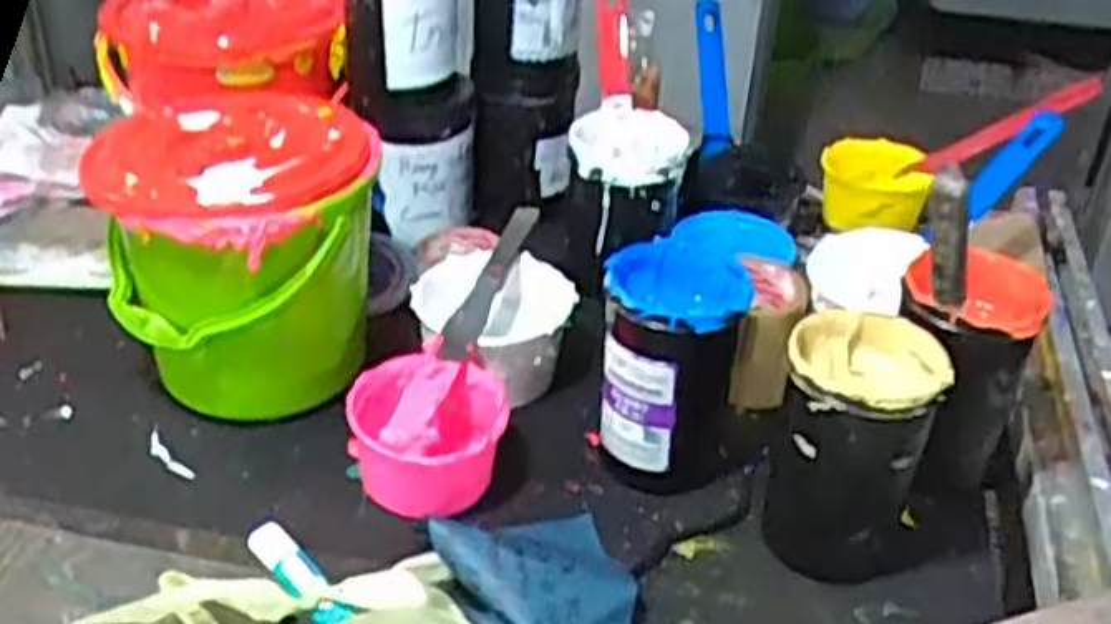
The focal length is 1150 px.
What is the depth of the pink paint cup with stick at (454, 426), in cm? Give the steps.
Endpoints: (420, 352), (420, 519)
Physical size ~ 12.3 cm
Size in the image = 519 - 352 = 167 px
Distance = focal length * physical size / size in the image = 1150 * 12.3 / 167 = 84.7 cm
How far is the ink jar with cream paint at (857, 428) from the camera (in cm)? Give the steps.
Endpoints: (878, 313), (836, 582)
Physical size ~ 18.2 cm
Size in the image = sqrt((878 - 836)**2 + (582 - 313)**2) = 272 px
Distance = focal length * physical size / size in the image = 1150 * 18.2 / 272 = 76.9 cm
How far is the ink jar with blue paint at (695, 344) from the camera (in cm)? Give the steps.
Endpoints: (753, 214), (623, 481)
Physical size ~ 21.8 cm
Size in the image = sqrt((753 - 623)**2 + (481 - 214)**2) = 297 px
Distance = focal length * physical size / size in the image = 1150 * 21.8 / 297 = 84.4 cm
